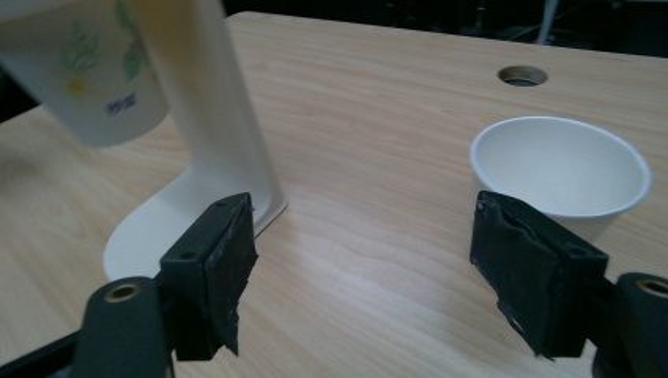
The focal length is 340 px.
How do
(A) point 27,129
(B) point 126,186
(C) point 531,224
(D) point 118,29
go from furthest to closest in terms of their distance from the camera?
(A) point 27,129 → (B) point 126,186 → (D) point 118,29 → (C) point 531,224

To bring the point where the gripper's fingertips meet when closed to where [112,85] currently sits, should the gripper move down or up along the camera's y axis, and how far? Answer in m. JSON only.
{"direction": "up", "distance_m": 0.056}

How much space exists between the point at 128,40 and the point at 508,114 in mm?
310

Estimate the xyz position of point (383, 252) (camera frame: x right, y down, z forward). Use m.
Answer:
(0.034, 0.043, 0.231)

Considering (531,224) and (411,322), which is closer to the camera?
(531,224)

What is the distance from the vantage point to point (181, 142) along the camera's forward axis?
361 millimetres

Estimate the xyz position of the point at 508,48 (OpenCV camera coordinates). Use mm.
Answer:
(216, -174, 421)

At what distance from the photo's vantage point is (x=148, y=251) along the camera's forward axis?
24.4 centimetres

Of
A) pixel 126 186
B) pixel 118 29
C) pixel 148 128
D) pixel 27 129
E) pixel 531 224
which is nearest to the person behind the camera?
pixel 531 224

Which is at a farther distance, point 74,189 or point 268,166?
point 74,189

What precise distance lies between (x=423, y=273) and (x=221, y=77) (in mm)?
168

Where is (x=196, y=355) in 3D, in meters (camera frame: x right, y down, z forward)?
(-0.028, 0.034, 0.070)

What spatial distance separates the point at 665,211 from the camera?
0.23 m

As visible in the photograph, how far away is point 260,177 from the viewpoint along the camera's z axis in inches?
9.68

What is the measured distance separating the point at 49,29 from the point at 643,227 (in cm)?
33.7

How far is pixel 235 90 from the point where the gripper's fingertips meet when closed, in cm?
12.5

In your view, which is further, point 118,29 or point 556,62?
point 556,62

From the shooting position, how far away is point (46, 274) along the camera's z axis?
0.26 metres

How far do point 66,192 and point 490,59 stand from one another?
0.48 metres

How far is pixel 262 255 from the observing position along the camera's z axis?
241 mm

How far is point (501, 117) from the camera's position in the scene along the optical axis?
0.32 m

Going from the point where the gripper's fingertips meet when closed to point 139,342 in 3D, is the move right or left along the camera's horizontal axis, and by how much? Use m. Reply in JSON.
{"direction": "left", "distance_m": 0.038}

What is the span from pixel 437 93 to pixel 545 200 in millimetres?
198

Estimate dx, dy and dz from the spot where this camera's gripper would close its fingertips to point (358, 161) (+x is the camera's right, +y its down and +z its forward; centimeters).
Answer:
(1.3, -3.0, 19.0)

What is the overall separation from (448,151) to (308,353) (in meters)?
0.20

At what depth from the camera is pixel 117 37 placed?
156mm

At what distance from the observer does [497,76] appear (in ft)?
1.24
